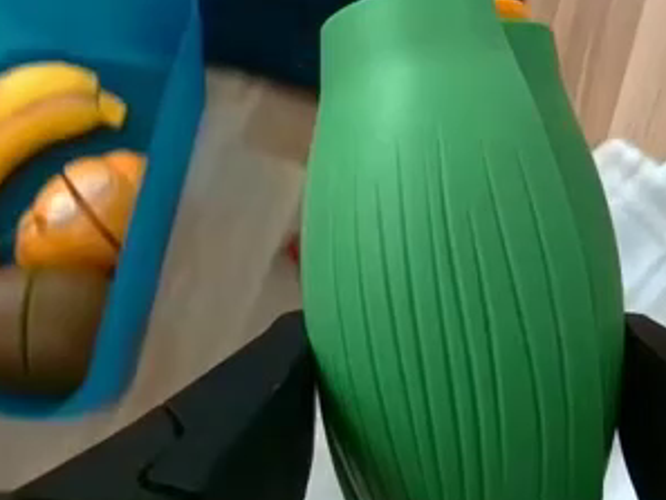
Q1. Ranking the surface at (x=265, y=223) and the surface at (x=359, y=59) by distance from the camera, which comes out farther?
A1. The surface at (x=265, y=223) lies farther out.

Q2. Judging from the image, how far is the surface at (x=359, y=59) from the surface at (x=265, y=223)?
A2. Straight line: 25.7 centimeters.

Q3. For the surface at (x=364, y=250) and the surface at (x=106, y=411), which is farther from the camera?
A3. Farther: the surface at (x=106, y=411)

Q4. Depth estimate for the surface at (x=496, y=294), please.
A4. Its depth is about 8.1 centimeters.

